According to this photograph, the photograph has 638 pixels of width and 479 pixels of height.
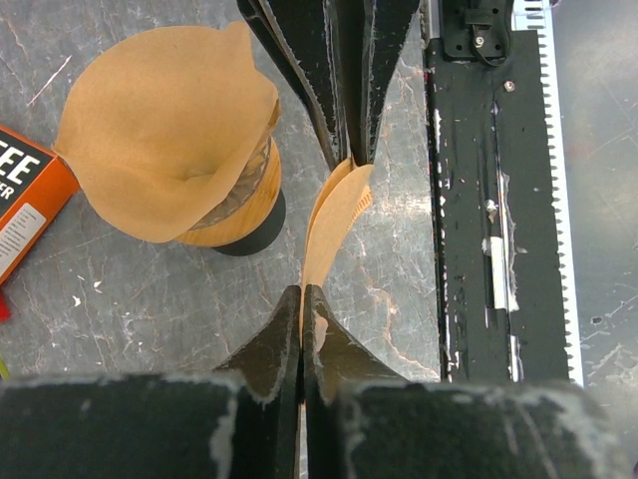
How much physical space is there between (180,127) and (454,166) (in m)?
0.285

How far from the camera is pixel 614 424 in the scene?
1.332 feet

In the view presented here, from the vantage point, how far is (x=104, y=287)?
1.360ft

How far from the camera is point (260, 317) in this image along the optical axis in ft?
1.359

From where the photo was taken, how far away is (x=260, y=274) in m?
0.419

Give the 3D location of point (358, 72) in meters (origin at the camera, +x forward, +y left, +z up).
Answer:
(0.134, -0.012, 0.052)

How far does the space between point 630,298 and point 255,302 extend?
0.363 meters

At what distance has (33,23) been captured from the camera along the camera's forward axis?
447 millimetres

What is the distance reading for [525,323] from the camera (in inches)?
16.35

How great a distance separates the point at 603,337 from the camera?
0.415m

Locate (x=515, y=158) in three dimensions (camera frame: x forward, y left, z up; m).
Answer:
(0.436, -0.197, 0.081)

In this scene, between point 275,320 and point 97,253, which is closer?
point 275,320

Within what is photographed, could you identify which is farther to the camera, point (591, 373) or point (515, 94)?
point (515, 94)

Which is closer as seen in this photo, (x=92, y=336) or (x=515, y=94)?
(x=92, y=336)

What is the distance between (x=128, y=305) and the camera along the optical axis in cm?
41.3

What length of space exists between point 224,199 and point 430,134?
11.72 inches

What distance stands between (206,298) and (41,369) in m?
0.172

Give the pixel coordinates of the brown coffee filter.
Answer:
(335, 215)
